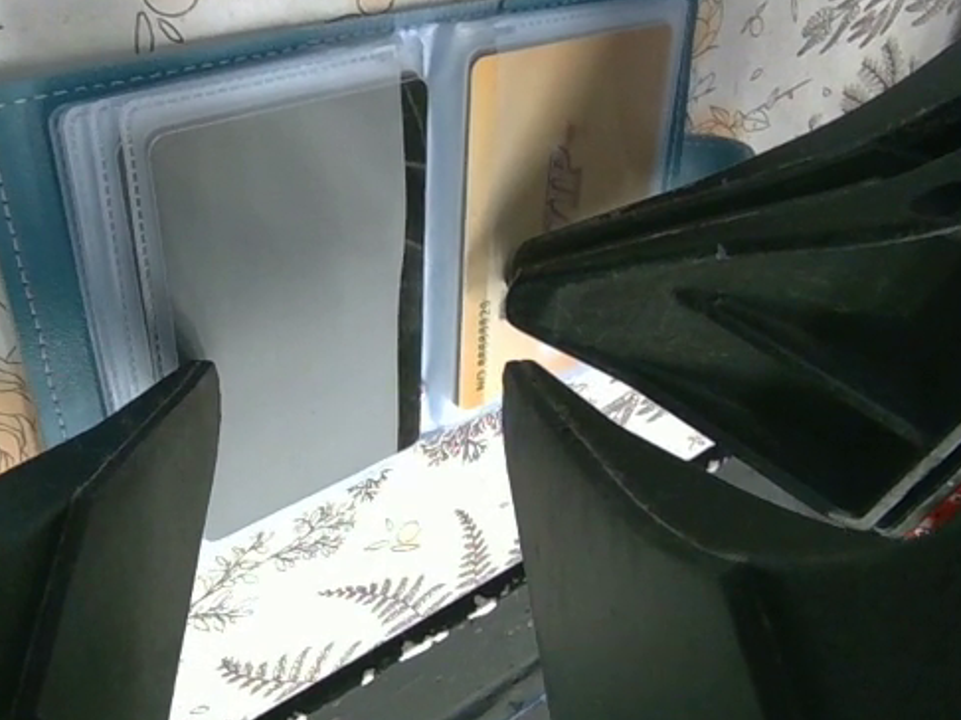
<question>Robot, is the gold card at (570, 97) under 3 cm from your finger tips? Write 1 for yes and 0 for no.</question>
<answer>0</answer>
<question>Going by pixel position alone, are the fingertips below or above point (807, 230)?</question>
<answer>below</answer>
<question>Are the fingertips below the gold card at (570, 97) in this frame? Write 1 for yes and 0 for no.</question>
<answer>1</answer>
